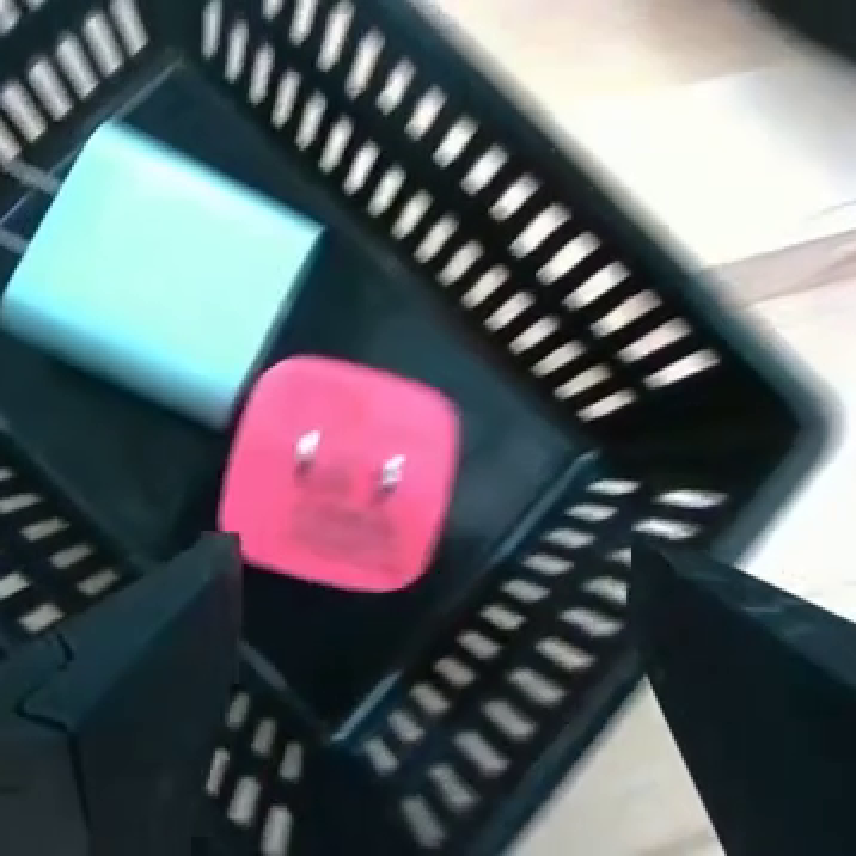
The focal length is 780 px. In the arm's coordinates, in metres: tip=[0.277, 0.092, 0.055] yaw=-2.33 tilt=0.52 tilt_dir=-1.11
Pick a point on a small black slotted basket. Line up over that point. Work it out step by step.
Small black slotted basket: at (747, 405)
Where the gripper would land: (405, 562)
Offset right in the picture: about 0.055 m
Offset up in the picture: about 0.026 m
Picture right, in the arm's axes = (cos(yaw), sin(yaw)) = (cos(-2.33), sin(-2.33)) = (-0.688, -0.725)
Picture up, in the arm's axes = (-sin(yaw), cos(yaw)) = (0.725, -0.688)
Move = offset right * picture right + offset up * picture up = 0.055 * (-0.688, -0.725) + 0.026 * (0.725, -0.688) = (-0.019, -0.058) m
Goal = tip + move = (0.277, 0.092) + (-0.019, -0.058) = (0.258, 0.034) m
Distance to move = sqrt((-0.019)^2 + (-0.058)^2) = 0.061 m
Lined up to begin with (within 0.02 m)? 0.061 >= 0.02, so no
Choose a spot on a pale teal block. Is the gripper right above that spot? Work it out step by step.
Pale teal block: at (161, 268)
Where the gripper would land: (405, 562)
Offset right in the picture: about -0.042 m
Offset up in the picture: about 0.053 m
Picture right, in the arm's axes = (cos(yaw), sin(yaw)) = (cos(-2.33), sin(-2.33)) = (-0.688, -0.725)
Picture up, in the arm's axes = (-sin(yaw), cos(yaw)) = (0.725, -0.688)
Move = offset right * picture right + offset up * picture up = -0.042 * (-0.688, -0.725) + 0.053 * (0.725, -0.688) = (0.067, -0.006) m
Goal = tip + move = (0.277, 0.092) + (0.067, -0.006) = (0.344, 0.086) m
Distance to move = sqrt(0.067^2 + (-0.006)^2) = 0.067 m
Lined up (within 0.02 m)? 0.067 >= 0.02, so no
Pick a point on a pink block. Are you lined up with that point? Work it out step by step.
Pink block: at (343, 474)
Where the gripper would land: (405, 562)
Offset right in the picture: about -0.010 m
Offset up in the picture: about 0.015 m
Picture right, in the arm's axes = (cos(yaw), sin(yaw)) = (cos(-2.33), sin(-2.33)) = (-0.688, -0.725)
Picture up, in the arm's axes = (-sin(yaw), cos(yaw)) = (0.725, -0.688)
Move = offset right * picture right + offset up * picture up = -0.010 * (-0.688, -0.725) + 0.015 * (0.725, -0.688) = (0.018, -0.003) m
Goal = tip + move = (0.277, 0.092) + (0.018, -0.003) = (0.295, 0.089) m
Distance to move = sqrt(0.018^2 + (-0.003)^2) = 0.018 m
Lined up (within 0.02 m)? 0.018 < 0.02, so yes
